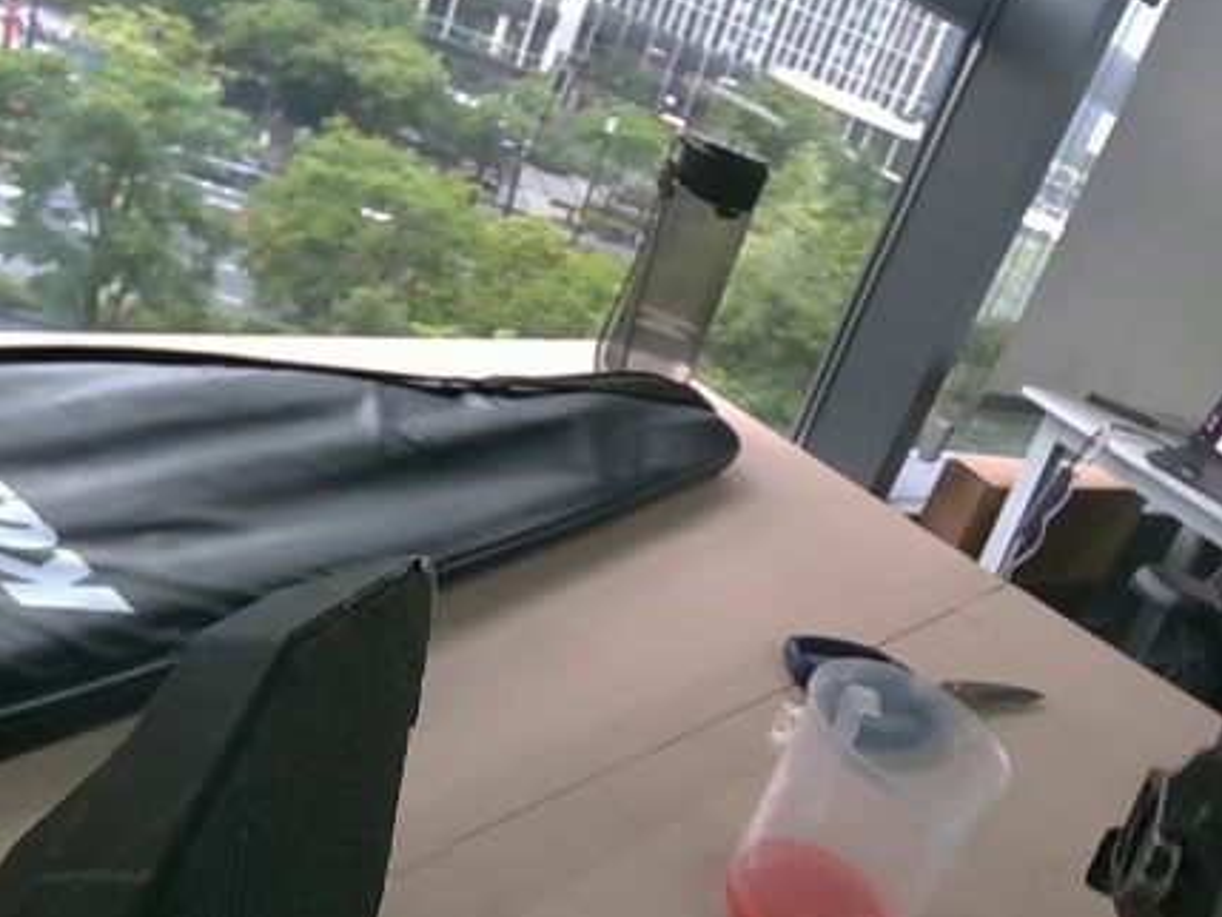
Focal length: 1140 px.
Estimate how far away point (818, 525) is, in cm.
73.8
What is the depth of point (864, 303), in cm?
157.0
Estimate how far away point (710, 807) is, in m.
0.435
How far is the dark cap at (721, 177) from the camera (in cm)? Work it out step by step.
Physical span ≈ 6.1 cm
Edge pixels: (676, 159), (758, 192)
Apparent span = sqrt((758 - 676)^2 + (192 - 159)^2) = 88 px
Depth = focal length * physical span / apparent span = 1140 * 6.1 / 88 = 79.0 cm
